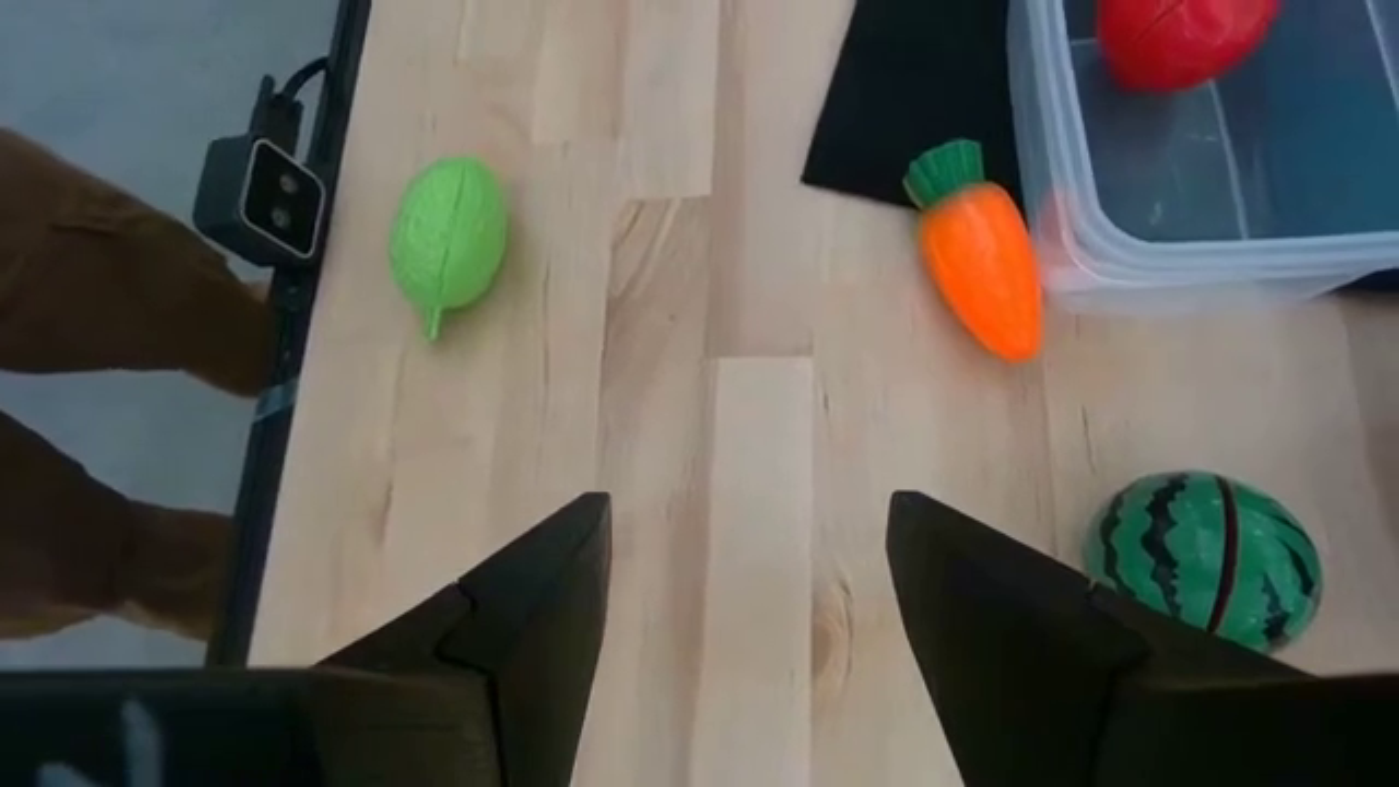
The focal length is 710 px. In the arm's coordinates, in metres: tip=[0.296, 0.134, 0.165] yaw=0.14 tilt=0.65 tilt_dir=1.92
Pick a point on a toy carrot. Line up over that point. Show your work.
Toy carrot: pixel (973, 237)
Going straight down, the gripper lands at: (794, 566)
Error right in the image ≈ 0.072 m
Error up in the image ≈ 0.117 m
Image right, in the arm's axes = (cos(yaw), sin(yaw)) = (cos(0.14), sin(0.14)) = (0.990, 0.140)
Image up, in the arm's axes = (-sin(yaw), cos(yaw)) = (-0.140, 0.990)
Move = error right * image right + error up * image up = 0.072 * (0.990, 0.140) + 0.117 * (-0.140, 0.990) = (0.055, 0.126) m
New position = tip + move = (0.296, 0.134) + (0.055, 0.126) = (0.351, 0.260) m
Distance to move = sqrt(0.055^2 + 0.126^2) = 0.137 m
Lined up to begin with (within 0.02 m)? 0.137 >= 0.02, so no
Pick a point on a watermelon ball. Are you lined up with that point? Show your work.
Watermelon ball: pixel (1196, 547)
Going straight down, the gripper lands at: (794, 566)
Error right in the image ≈ 0.119 m
Error up in the image ≈ 0.001 m
Image right, in the arm's axes = (cos(yaw), sin(yaw)) = (cos(0.14), sin(0.14)) = (0.990, 0.140)
Image up, in the arm's axes = (-sin(yaw), cos(yaw)) = (-0.140, 0.990)
Move = error right * image right + error up * image up = 0.119 * (0.990, 0.140) + 0.001 * (-0.140, 0.990) = (0.118, 0.018) m
New position = tip + move = (0.296, 0.134) + (0.118, 0.018) = (0.414, 0.152) m
Distance to move = sqrt(0.118^2 + 0.018^2) = 0.119 m
Lined up (within 0.02 m)? 0.119 >= 0.02, so no
